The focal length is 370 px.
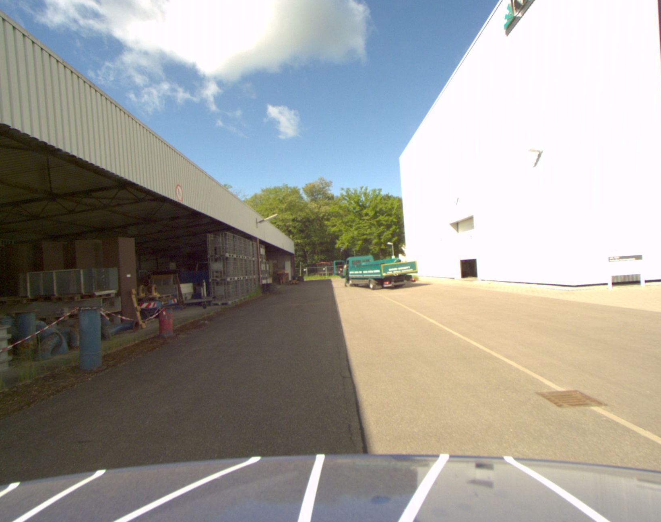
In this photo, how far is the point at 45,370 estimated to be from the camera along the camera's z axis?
6460 millimetres

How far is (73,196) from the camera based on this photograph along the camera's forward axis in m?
13.9

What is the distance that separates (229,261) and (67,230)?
1091cm

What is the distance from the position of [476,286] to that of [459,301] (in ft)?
22.8

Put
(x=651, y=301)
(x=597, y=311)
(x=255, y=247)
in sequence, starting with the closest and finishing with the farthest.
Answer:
(x=597, y=311), (x=651, y=301), (x=255, y=247)

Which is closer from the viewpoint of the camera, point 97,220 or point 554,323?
point 554,323

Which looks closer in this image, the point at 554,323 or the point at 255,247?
the point at 554,323

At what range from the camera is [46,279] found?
902 centimetres

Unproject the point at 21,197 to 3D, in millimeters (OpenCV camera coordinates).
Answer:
(-11694, -2385, 13634)

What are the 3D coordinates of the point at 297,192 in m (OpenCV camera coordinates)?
(-5.59, -11.46, 61.42)

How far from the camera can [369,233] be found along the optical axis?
2385 inches

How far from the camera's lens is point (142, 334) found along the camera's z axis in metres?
10.2

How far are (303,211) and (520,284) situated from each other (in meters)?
46.2

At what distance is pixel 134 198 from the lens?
16169 millimetres

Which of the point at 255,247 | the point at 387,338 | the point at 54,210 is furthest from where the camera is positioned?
the point at 255,247

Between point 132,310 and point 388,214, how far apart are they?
5531 centimetres

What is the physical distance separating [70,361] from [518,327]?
32.7 ft

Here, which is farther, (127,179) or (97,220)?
(97,220)

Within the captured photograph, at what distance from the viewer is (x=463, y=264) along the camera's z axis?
3158 centimetres

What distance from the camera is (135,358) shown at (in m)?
7.36

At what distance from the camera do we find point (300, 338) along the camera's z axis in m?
8.97

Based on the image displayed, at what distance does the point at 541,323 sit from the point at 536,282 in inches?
357

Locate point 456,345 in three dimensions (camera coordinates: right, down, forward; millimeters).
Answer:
(2650, 1801, 7789)
